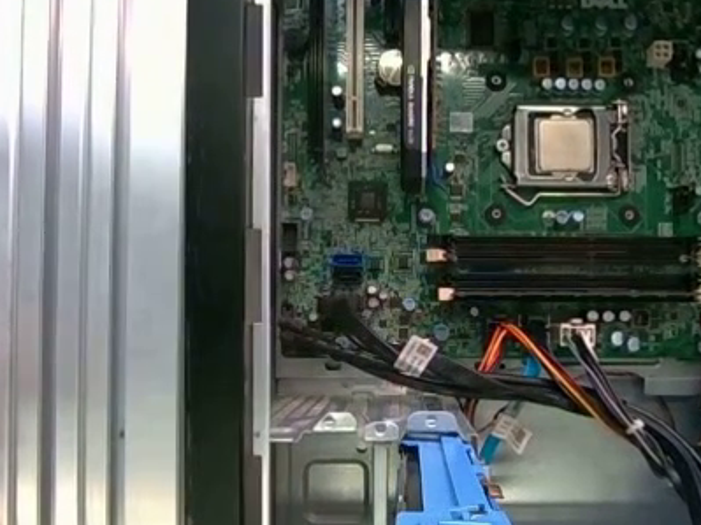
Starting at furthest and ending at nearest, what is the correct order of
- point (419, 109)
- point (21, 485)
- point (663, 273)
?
point (21, 485), point (663, 273), point (419, 109)

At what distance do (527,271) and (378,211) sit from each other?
88 millimetres

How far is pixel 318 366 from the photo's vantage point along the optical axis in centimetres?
38.7

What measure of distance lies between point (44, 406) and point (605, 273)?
32.8 centimetres

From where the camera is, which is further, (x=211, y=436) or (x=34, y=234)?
(x=34, y=234)

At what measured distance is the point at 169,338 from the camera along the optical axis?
409mm

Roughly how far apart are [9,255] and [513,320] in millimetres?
291

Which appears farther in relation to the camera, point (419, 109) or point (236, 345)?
point (419, 109)

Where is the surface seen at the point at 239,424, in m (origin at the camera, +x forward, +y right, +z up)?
(0.227, -0.036, -0.053)

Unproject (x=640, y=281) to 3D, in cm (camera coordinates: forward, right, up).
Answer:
(36.9, 15.9, -1.0)

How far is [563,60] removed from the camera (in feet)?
1.27

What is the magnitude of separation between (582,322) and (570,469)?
0.304ft

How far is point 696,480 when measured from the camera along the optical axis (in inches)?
11.44

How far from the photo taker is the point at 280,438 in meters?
0.24

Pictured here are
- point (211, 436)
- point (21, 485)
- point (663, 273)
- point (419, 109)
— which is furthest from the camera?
point (21, 485)

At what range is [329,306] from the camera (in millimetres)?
373

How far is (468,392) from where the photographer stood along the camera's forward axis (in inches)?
12.73

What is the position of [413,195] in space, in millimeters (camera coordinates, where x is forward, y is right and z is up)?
(386, 35, 36)

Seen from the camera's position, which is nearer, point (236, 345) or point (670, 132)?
point (236, 345)

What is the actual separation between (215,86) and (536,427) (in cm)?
26.2

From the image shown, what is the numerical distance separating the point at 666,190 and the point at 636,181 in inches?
0.70

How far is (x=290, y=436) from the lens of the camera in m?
0.24

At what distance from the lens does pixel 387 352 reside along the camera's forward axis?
32.1 centimetres
